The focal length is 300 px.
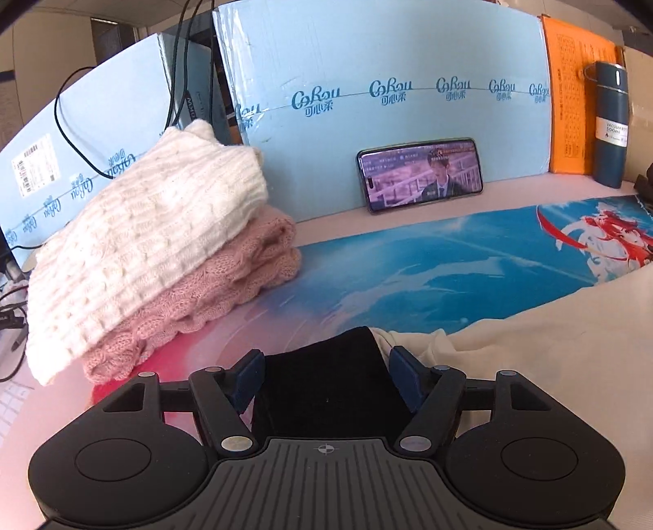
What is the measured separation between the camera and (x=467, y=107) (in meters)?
0.304

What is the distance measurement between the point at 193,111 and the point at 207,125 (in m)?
0.098

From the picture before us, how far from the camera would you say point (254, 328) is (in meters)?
0.207

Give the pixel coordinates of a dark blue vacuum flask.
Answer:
[610,126]

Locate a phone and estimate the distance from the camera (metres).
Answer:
[420,175], 0.321 metres

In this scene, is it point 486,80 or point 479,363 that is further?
point 486,80

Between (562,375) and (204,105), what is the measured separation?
0.425m

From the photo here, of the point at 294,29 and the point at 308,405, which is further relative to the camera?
the point at 294,29

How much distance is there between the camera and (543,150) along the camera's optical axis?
355 mm

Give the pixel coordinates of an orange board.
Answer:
(571, 106)

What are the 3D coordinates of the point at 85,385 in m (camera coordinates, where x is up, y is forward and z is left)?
(-0.083, 0.178, 0.195)

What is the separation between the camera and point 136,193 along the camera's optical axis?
7.33 inches

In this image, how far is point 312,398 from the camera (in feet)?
0.427

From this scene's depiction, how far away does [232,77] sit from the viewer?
0.803 feet

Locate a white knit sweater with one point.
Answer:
[138,236]

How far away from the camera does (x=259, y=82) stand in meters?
0.254

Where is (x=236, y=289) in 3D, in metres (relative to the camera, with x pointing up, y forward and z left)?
(-0.005, 0.222, 0.068)

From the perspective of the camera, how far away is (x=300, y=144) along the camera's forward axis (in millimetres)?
300

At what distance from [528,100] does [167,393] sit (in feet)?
1.638

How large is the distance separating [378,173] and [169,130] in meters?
0.223

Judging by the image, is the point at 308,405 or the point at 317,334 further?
the point at 317,334

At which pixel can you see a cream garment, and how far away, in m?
(551, 346), 0.137 m

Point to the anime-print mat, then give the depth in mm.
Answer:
(429, 265), 229 mm
